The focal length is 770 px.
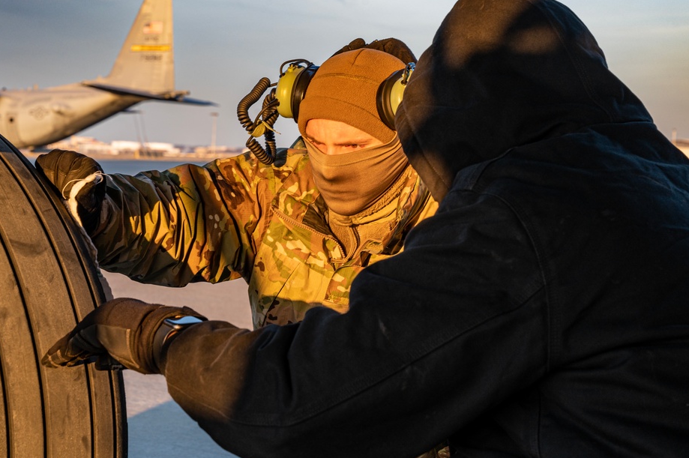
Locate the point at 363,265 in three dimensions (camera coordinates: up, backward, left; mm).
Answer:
(-122, -2539, -62)

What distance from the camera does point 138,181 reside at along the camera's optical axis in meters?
2.48

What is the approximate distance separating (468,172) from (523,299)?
0.90ft

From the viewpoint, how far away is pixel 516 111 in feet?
4.44

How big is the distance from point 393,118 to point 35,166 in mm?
1041

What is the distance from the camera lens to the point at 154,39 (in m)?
26.9

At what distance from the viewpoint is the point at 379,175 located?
2.52 meters

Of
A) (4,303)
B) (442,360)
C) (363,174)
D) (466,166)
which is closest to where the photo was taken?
(442,360)

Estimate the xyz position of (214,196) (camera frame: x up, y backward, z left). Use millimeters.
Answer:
(113, -2621, 448)

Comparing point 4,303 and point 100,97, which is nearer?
point 4,303

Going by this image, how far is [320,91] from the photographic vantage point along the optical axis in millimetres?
2516

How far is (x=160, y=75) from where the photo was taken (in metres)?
26.8

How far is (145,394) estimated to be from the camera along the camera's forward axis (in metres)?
3.71

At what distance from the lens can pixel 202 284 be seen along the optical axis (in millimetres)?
6734

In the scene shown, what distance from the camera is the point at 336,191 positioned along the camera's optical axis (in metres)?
2.53

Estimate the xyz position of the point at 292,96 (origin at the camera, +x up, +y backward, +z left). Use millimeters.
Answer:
(446, -2567, 176)

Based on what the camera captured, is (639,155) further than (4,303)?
No

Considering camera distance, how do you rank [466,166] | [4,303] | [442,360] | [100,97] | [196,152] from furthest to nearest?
[196,152] → [100,97] → [4,303] → [466,166] → [442,360]

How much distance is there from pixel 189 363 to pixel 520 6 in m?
0.92

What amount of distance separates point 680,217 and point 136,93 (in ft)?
81.3

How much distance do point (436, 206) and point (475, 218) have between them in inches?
48.0

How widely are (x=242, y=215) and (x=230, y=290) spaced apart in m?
3.98

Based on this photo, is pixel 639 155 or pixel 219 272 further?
pixel 219 272
